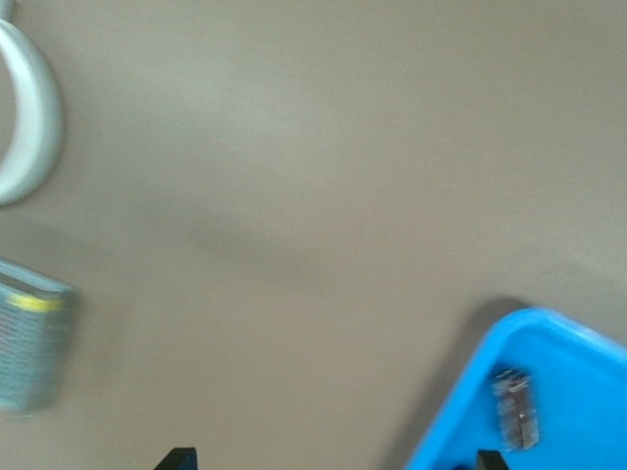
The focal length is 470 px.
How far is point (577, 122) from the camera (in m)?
0.36
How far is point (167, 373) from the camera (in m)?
0.44
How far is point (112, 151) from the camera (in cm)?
40.4
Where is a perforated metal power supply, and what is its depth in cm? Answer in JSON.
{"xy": [23, 309], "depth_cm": 39.7}
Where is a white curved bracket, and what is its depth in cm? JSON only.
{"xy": [30, 157], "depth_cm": 38.8}
